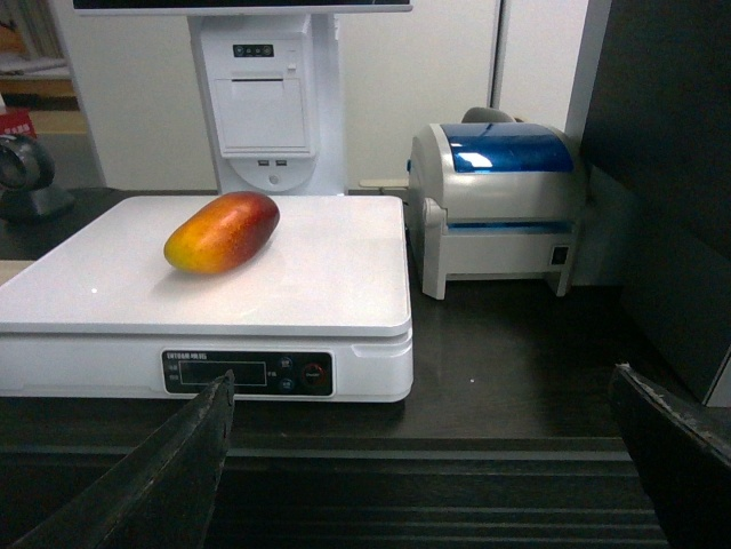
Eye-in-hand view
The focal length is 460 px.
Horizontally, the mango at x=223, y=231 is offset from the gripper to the left.
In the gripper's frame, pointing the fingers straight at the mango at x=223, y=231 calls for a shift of 5.6 in left and 3.4 in down.
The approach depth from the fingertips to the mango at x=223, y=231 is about 10.9 in.
